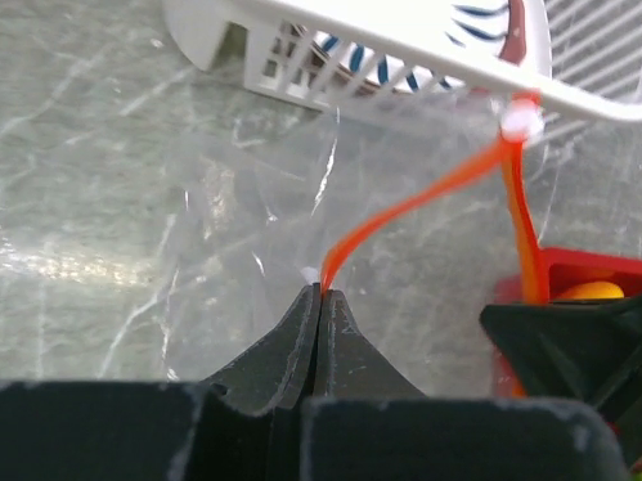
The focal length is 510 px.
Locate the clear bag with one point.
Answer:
(232, 198)

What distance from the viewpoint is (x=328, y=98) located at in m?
0.395

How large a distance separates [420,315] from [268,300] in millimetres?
131

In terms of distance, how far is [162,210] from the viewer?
0.378m

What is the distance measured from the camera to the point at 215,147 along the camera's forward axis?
15.73 inches

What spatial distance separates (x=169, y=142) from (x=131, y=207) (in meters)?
0.058

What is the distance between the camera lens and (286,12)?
0.869 feet

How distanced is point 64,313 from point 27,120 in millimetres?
139

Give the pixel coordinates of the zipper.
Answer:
[425, 192]

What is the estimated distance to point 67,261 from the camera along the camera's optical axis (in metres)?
0.352

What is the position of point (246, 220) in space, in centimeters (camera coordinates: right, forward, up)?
(-5.8, 39.6, 1.5)

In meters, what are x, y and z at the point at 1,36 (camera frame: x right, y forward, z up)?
(-0.228, 0.367, 0.146)

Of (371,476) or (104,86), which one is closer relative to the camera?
(371,476)

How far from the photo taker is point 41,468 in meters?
0.031

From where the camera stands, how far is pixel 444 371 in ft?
1.384

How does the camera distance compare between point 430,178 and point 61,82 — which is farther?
point 430,178

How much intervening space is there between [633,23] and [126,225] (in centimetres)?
45.1

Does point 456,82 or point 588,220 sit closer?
point 456,82

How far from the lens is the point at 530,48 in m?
0.496
